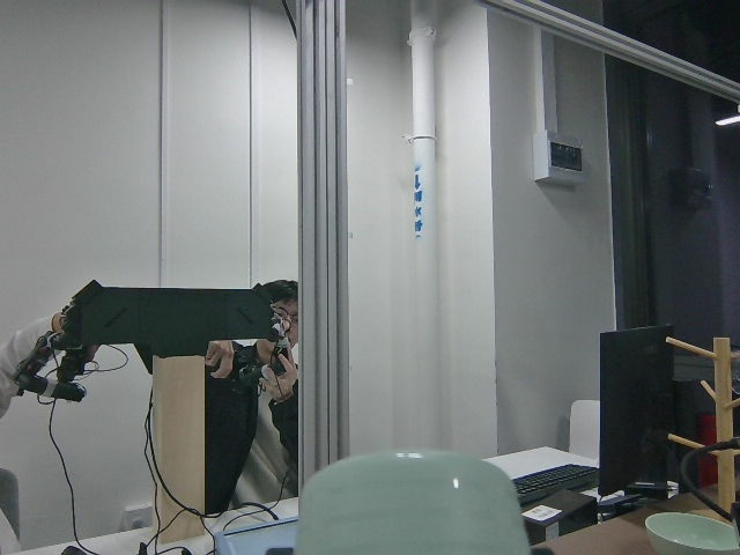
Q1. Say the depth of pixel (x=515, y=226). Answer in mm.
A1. 2699

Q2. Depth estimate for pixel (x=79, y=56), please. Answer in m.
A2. 2.342

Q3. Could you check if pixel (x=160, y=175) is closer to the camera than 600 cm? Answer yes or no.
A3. Yes.

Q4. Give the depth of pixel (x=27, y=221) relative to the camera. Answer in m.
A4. 2.223

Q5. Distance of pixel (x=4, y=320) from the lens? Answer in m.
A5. 2.170

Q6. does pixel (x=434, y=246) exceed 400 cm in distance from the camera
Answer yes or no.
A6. No.

